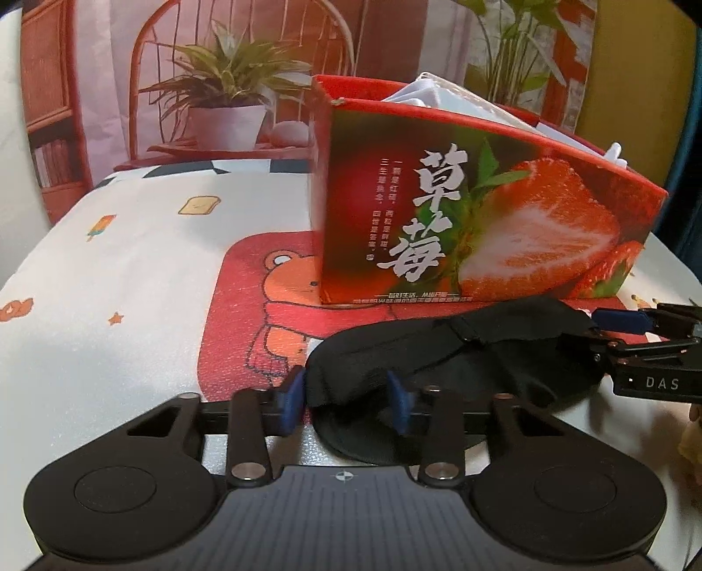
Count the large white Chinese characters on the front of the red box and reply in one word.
Two
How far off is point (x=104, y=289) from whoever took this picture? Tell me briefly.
The camera sees point (x=104, y=289) at a depth of 0.219 m.
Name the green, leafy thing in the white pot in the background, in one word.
Plant
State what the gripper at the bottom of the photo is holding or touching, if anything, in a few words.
A black cloth item
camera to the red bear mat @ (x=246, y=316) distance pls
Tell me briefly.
The red bear mat @ (x=246, y=316) has a depth from the camera of 0.213 m.
